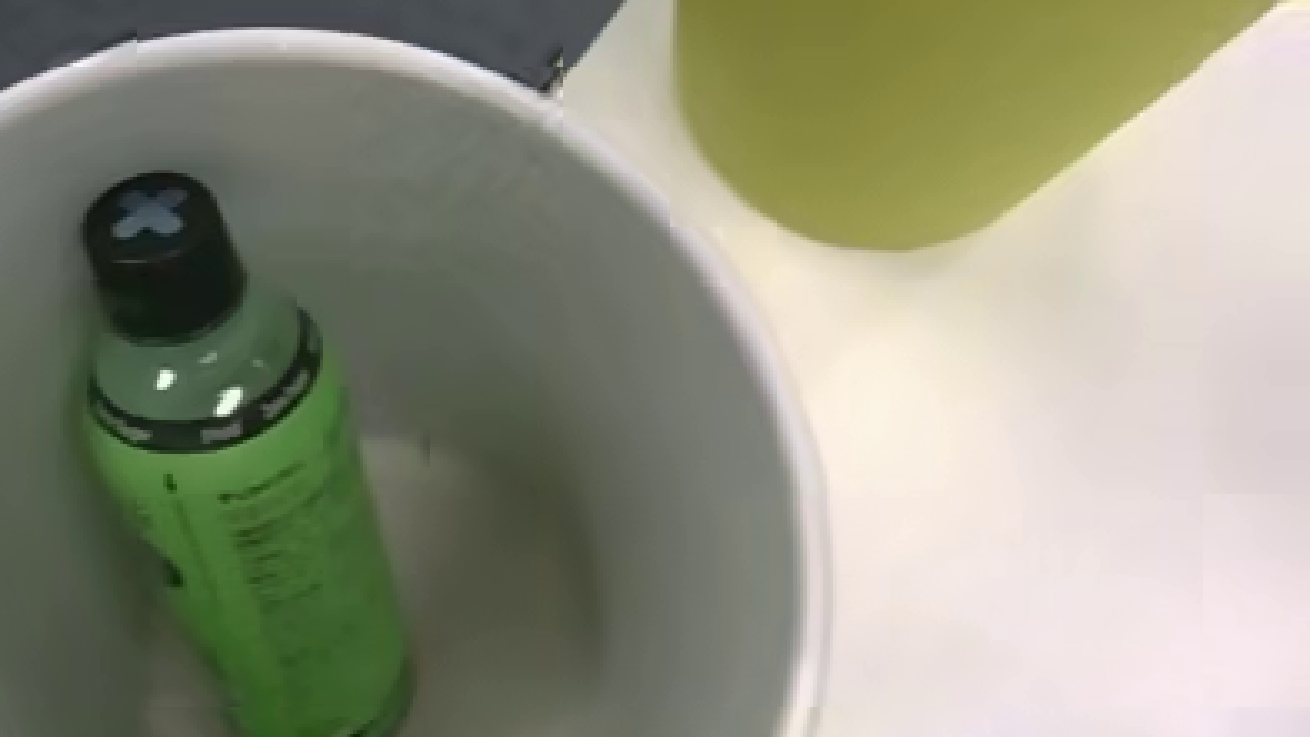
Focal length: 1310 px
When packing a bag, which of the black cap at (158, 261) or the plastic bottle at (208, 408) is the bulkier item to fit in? The plastic bottle
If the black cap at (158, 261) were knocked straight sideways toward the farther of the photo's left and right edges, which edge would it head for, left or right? Right
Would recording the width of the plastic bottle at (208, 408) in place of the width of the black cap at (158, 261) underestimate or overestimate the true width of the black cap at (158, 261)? Overestimate
